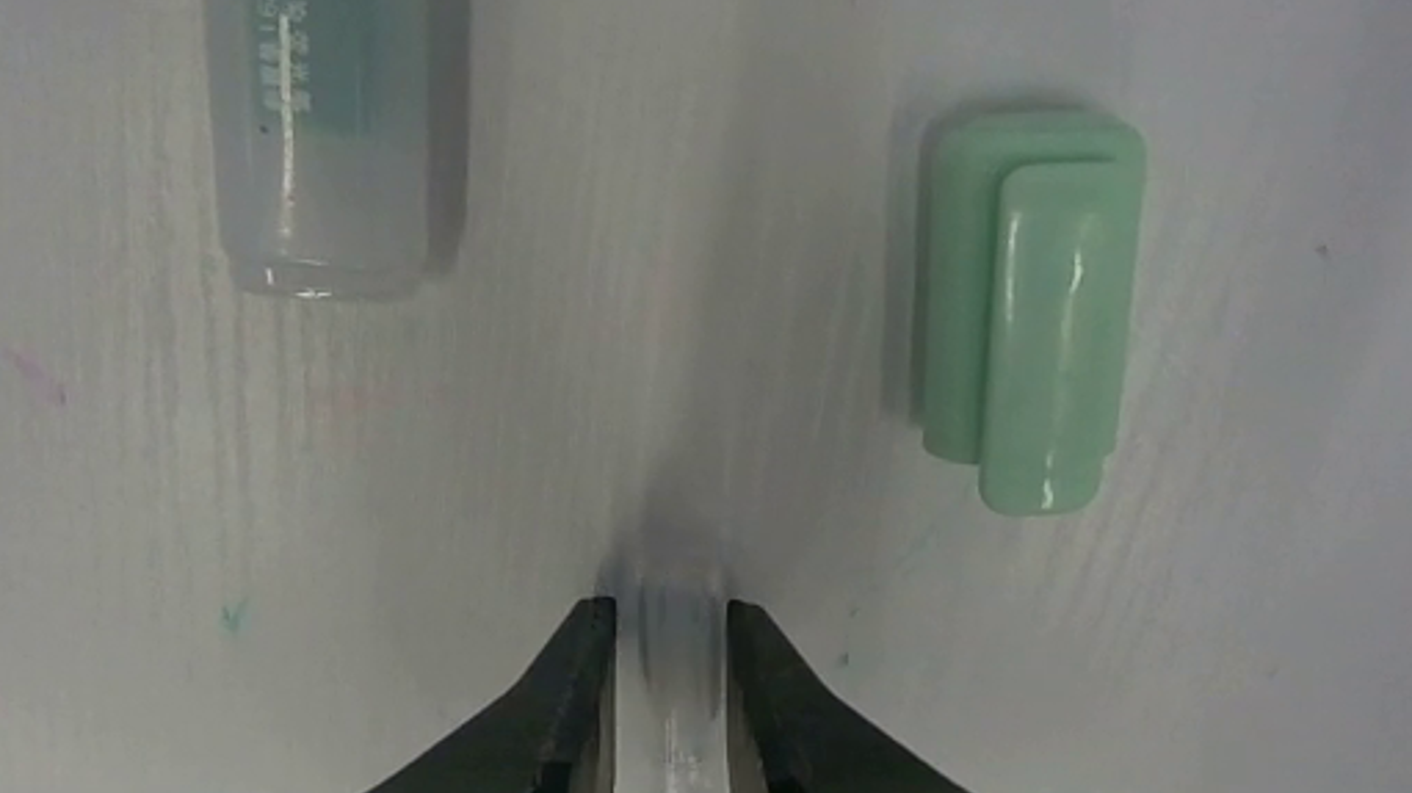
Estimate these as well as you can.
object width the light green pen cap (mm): 22
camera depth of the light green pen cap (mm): 116
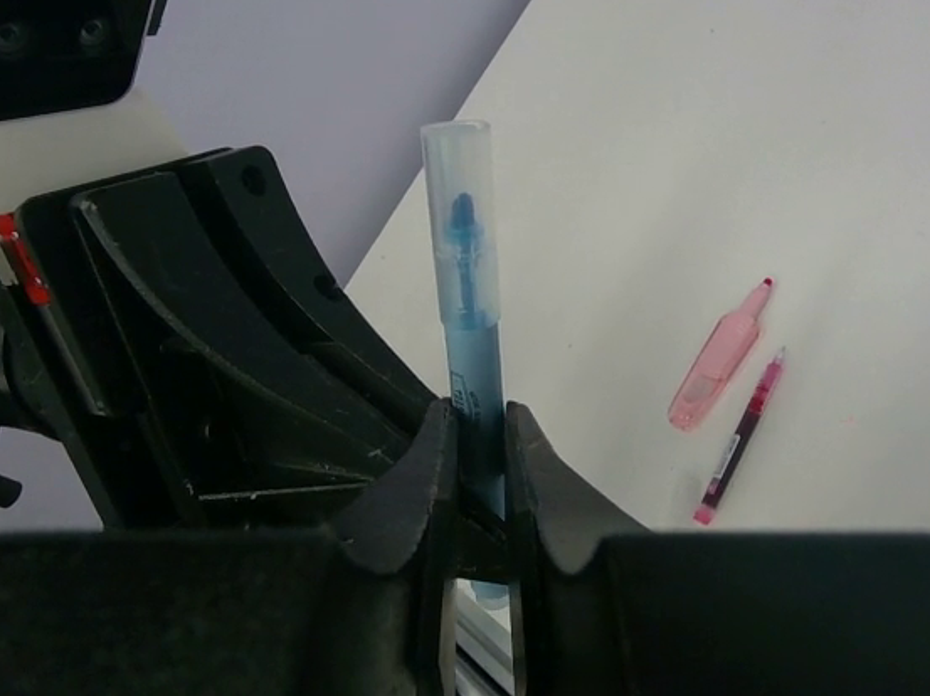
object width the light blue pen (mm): 11
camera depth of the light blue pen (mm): 115
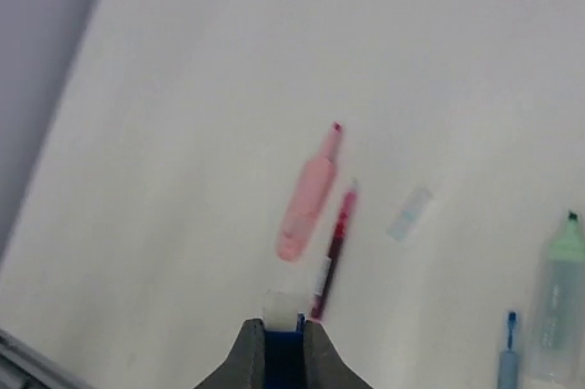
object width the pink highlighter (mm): 28
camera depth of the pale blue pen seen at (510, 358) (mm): 304
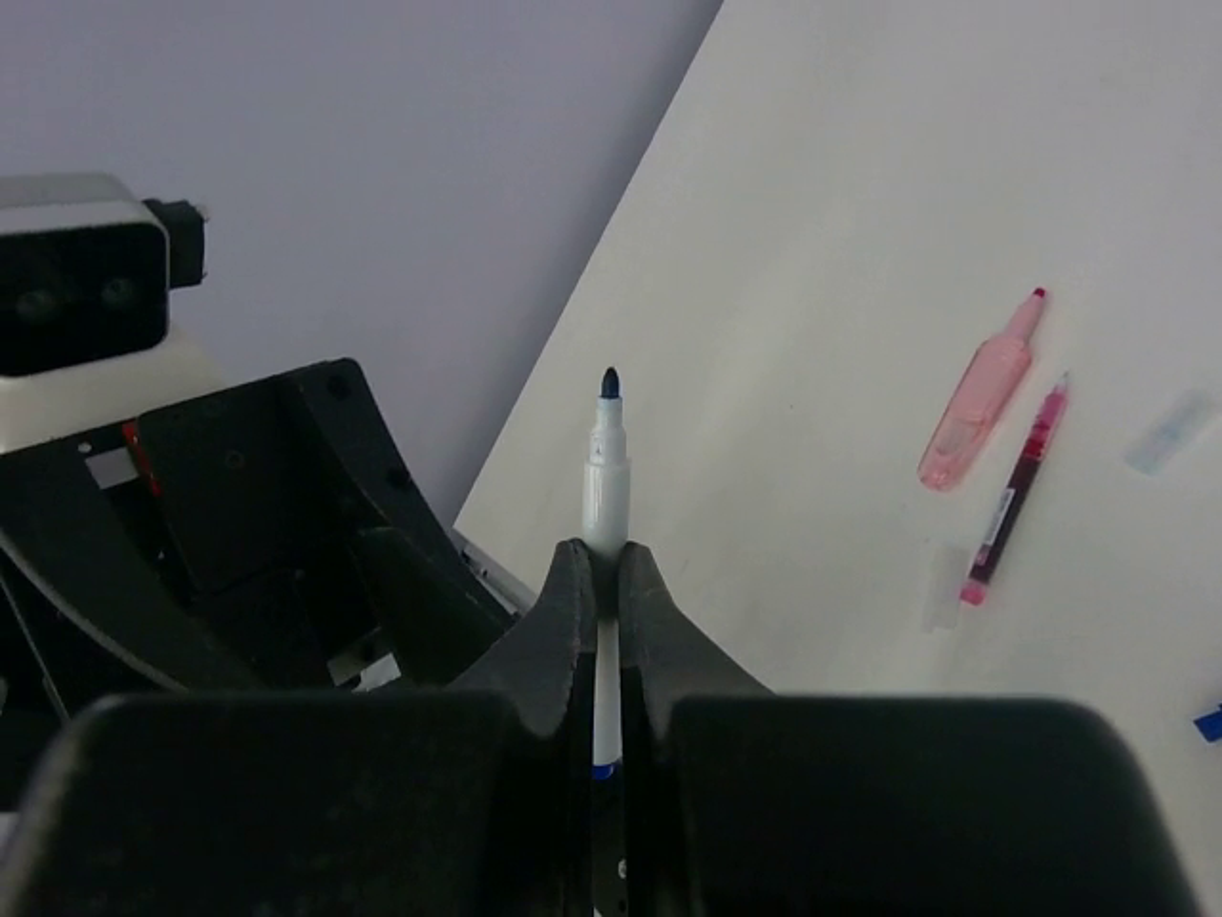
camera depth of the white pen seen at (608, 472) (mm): 137
